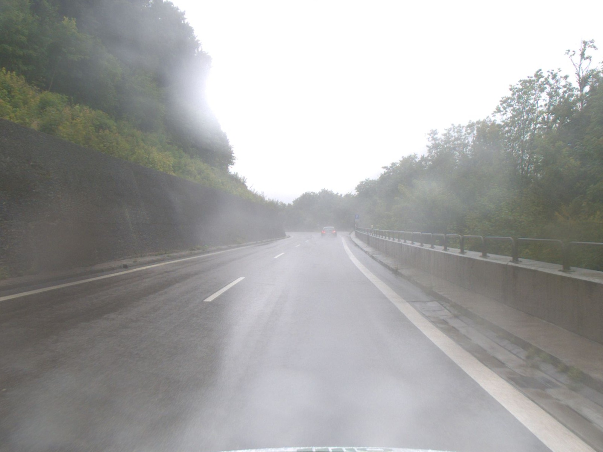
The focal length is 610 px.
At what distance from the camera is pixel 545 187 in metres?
39.6

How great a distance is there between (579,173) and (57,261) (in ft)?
55.6

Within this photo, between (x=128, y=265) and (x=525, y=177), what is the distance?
126 ft

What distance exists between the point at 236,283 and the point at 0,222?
6.30 m

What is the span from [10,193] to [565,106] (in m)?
37.3

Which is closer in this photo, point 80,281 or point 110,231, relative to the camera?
point 80,281

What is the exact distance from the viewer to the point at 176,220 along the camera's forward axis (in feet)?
115

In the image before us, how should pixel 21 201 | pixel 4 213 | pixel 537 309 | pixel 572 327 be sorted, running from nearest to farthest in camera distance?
pixel 572 327, pixel 537 309, pixel 4 213, pixel 21 201

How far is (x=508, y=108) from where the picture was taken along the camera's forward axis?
65.6 m

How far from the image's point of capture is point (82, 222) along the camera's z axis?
70.7 ft

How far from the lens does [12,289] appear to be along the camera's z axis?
14133 mm

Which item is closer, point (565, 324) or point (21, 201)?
point (565, 324)

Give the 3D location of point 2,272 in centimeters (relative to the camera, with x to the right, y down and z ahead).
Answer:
(-735, 110, 1509)

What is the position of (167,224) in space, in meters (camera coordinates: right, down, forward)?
(-7.20, -0.09, 32.94)

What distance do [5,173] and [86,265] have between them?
4.44 meters

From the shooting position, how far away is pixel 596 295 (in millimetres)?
7293

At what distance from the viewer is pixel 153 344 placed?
27.0 ft

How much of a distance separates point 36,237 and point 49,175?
130 inches

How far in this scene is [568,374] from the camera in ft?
20.2

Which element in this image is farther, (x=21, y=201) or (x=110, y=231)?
(x=110, y=231)

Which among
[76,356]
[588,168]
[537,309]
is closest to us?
[76,356]

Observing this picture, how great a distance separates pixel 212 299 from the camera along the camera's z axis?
12871 millimetres

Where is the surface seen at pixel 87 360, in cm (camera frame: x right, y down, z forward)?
(-246, 148, 705)
